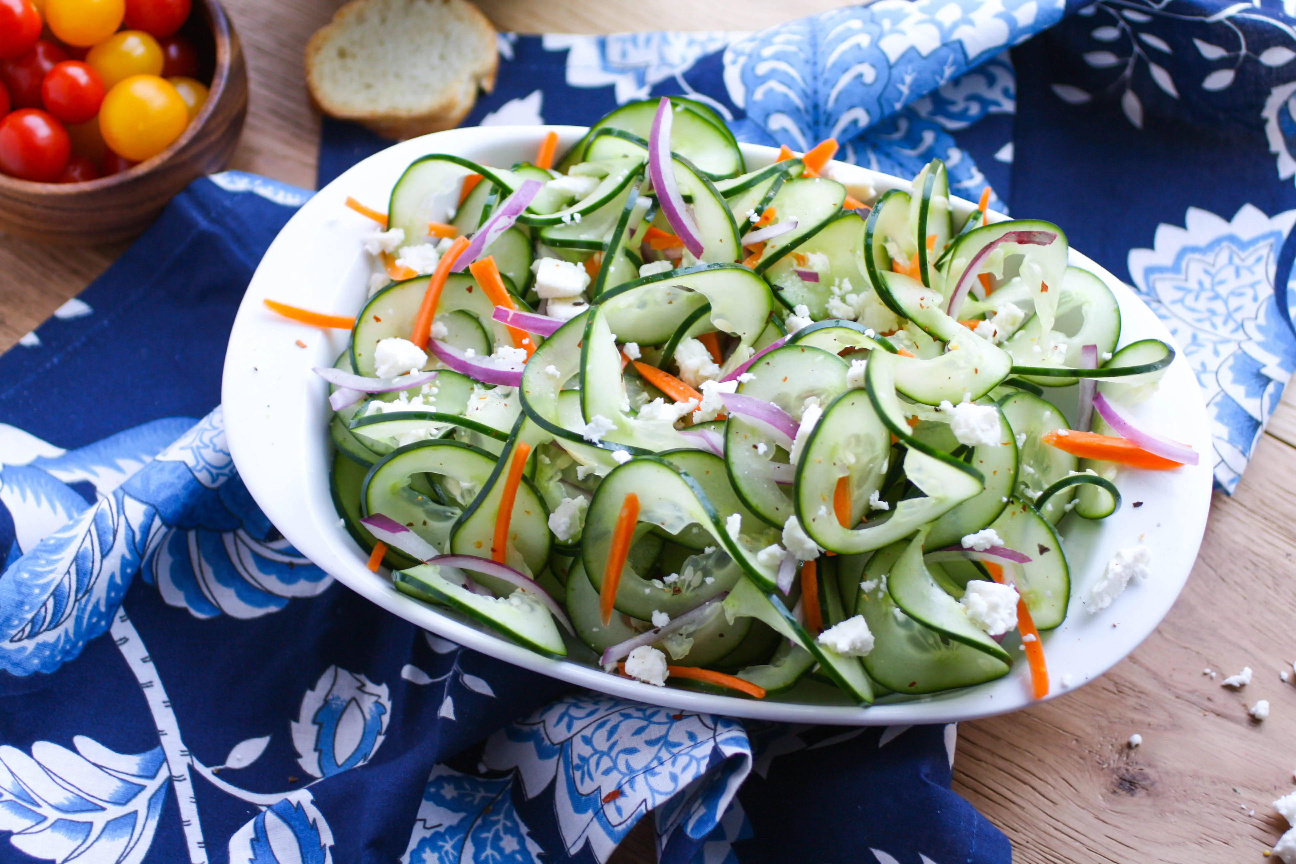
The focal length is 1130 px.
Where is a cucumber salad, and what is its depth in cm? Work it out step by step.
Location: (734, 415)
Opposite edges: (274, 305), (1194, 460)
Span in pixels = √((1194 − 274)² + (460 − 305)²) = 933 px
Actual span ≈ 27.9 cm
Depth = focal length × actual span ÷ span in pixels = 1130 × 27.9 ÷ 933 = 33.8 cm
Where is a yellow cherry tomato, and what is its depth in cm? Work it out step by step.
Location: (141, 117)
Opposite edges: (104, 140), (179, 93)
Span in pixels = √((179 − 104)² + (140 − 93)²) = 89 px
Actual span ≈ 3.4 cm
Depth = focal length × actual span ÷ span in pixels = 1130 × 3.4 ÷ 89 = 43.2 cm
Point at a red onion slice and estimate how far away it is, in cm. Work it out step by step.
Location: (669, 181)
Opposite edges: (661, 97), (695, 257)
Span in pixels = √((695 − 661)² + (257 − 97)²) = 164 px
Actual span ≈ 5.2 cm
Depth = focal length × actual span ÷ span in pixels = 1130 × 5.2 ÷ 164 = 35.8 cm
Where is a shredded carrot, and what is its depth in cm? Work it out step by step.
Location: (1106, 450)
Opposite edges: (1041, 435), (1178, 465)
Span in pixels = √((1178 − 1041)² + (465 − 435)²) = 140 px
Actual span ≈ 4.2 cm
Depth = focal length × actual span ÷ span in pixels = 1130 × 4.2 ÷ 140 = 33.9 cm
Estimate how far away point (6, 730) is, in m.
0.37
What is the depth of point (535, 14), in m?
0.51
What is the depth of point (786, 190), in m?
0.37
